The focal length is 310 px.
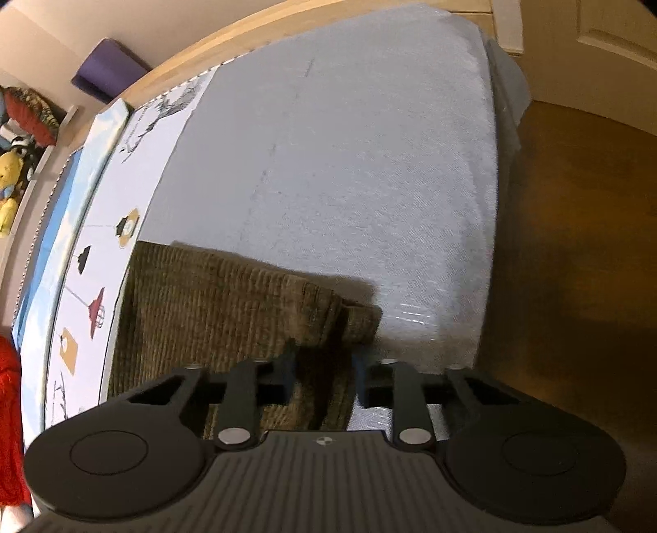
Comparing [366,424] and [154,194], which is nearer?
[366,424]

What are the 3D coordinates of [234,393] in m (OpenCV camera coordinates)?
(-0.024, 0.031, 0.075)

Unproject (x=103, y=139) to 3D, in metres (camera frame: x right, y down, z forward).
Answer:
(-0.553, -0.339, 0.559)

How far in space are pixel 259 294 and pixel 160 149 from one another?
33.6cm

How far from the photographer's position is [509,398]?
0.068 m

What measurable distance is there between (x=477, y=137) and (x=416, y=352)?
0.448 ft

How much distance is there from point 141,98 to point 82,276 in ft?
1.307

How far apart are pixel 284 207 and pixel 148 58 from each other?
1.169 meters

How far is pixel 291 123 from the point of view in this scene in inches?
9.73

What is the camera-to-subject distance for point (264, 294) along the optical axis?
0.606 ft

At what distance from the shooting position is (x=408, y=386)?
80mm

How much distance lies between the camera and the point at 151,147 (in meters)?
0.395

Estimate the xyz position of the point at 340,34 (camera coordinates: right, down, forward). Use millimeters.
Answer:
(16, -263, 260)

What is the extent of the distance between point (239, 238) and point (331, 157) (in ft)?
0.311

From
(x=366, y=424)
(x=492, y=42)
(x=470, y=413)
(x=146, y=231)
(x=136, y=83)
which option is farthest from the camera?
(x=136, y=83)

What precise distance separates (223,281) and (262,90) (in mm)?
227

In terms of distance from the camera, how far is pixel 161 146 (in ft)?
1.235

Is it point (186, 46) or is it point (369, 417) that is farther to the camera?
point (186, 46)

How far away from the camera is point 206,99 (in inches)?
13.94

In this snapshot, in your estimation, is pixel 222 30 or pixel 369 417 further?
pixel 222 30

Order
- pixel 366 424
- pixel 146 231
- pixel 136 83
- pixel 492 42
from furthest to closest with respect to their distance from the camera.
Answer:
pixel 136 83
pixel 146 231
pixel 492 42
pixel 366 424

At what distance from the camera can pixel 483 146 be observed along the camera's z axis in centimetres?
15.9

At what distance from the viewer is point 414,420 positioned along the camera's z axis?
0.063 meters
